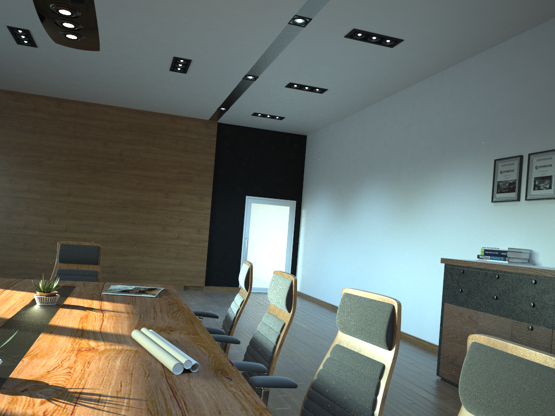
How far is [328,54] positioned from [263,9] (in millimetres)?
1380

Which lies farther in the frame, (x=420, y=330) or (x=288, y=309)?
(x=420, y=330)

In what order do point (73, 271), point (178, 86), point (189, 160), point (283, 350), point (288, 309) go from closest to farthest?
point (288, 309) < point (73, 271) < point (283, 350) < point (178, 86) < point (189, 160)

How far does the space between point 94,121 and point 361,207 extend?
222 inches

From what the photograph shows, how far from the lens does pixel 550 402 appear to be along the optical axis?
1.00 metres

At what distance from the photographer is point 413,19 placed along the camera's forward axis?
5.05 metres

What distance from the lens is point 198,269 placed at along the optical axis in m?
10.4

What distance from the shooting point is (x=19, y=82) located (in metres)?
8.63

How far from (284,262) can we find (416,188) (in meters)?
4.86

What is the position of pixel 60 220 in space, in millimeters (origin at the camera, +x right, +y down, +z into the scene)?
(-4315, -188, 9545)

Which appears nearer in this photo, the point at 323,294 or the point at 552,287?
the point at 552,287

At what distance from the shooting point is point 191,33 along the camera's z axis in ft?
19.3

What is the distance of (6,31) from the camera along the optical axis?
6.25 meters

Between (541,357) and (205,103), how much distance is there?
342 inches

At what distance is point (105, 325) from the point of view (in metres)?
2.51

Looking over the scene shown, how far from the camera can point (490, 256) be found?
16.0 ft

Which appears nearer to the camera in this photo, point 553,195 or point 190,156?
point 553,195

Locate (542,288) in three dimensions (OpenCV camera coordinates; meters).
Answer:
(2.09, 0.46, 3.79)

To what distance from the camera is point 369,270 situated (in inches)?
312

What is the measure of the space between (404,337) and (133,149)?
258 inches

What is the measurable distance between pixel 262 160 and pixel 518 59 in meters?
6.43

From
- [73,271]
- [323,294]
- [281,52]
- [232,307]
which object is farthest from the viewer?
[323,294]

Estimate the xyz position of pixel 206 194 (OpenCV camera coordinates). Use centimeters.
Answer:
(-154, -77, 1042)
